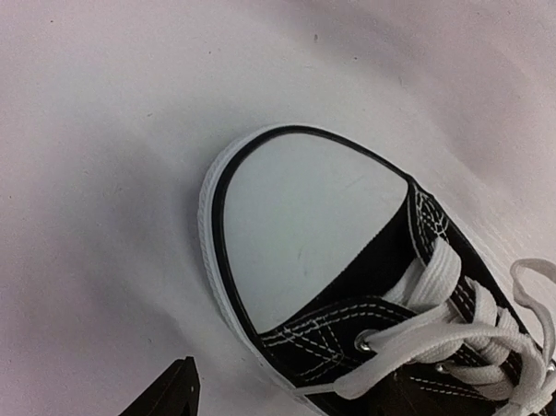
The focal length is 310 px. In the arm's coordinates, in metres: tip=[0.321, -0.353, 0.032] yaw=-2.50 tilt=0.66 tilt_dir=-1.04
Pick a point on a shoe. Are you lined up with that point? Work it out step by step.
Shoe: pixel (345, 278)
Going straight down, the gripper lands at: (288, 373)
Gap right in the image ≈ 0.016 m
Gap up in the image ≈ 0.032 m
Image right, in the arm's axes = (cos(yaw), sin(yaw)) = (cos(-2.50), sin(-2.50)) = (-0.801, -0.598)
Image up, in the arm's axes = (-sin(yaw), cos(yaw)) = (0.598, -0.801)
Move = gap right * image right + gap up * image up = 0.016 * (-0.801, -0.598) + 0.032 * (0.598, -0.801) = (0.006, -0.035) m
New position = tip + move = (0.321, -0.353) + (0.006, -0.035) = (0.327, -0.388) m
Length of the move = sqrt(0.006^2 + (-0.035)^2) = 0.036 m
Lined up (within 0.02 m)? 0.036 >= 0.02, so no
